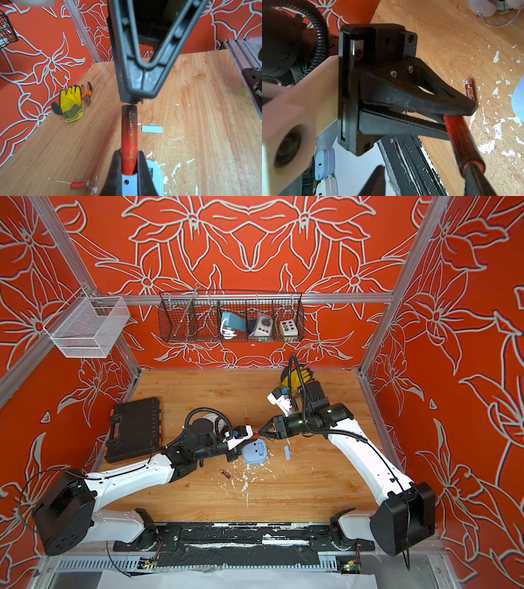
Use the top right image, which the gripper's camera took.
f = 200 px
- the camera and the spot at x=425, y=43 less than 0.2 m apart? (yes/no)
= No.
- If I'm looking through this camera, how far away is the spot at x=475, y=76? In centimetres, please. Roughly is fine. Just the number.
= 34
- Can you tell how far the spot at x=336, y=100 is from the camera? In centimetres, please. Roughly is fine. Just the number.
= 17
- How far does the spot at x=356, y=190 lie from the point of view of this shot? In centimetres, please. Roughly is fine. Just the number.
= 65
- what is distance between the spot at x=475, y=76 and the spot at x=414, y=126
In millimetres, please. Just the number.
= 240
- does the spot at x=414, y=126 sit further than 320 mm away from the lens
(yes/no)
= No.
